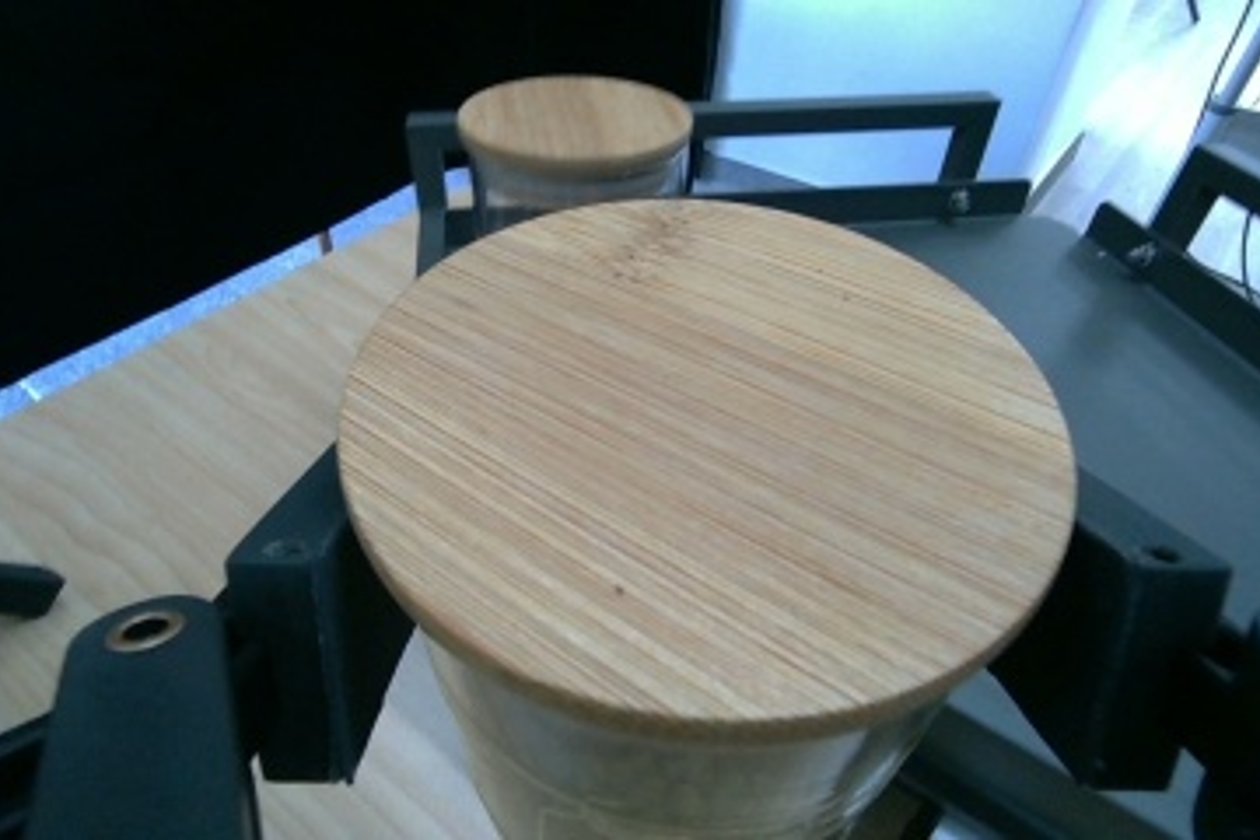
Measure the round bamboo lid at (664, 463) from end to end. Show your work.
Actual size ≈ 5.4 cm
Edges: (345, 414), (1068, 525)
Size in the image = √((1068 - 345)² + (525 - 414)²) = 731 px
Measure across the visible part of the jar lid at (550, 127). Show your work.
Actual size ≈ 6.3 cm
Edges: (460, 127), (691, 127)
Size in the image = 691 - 460 = 231 px
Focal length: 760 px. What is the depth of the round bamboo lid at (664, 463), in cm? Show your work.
Depth = focal length × actual size / size in the image = 760 × 5.4 / 731 = 5.6 cm
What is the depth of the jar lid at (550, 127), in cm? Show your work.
Depth = focal length × actual size / size in the image = 760 × 6.3 / 231 = 20.7 cm
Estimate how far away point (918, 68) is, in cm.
153.3
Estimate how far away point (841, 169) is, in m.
1.757
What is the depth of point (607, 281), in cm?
7.2
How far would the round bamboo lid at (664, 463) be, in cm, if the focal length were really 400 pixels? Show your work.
Depth = focal length × actual size / size in the image = 400 × 5.4 / 731 = 3.0 cm
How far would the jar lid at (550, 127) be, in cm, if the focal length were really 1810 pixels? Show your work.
Depth = focal length × actual size / size in the image = 1810 × 6.3 / 231 = 49.4 cm
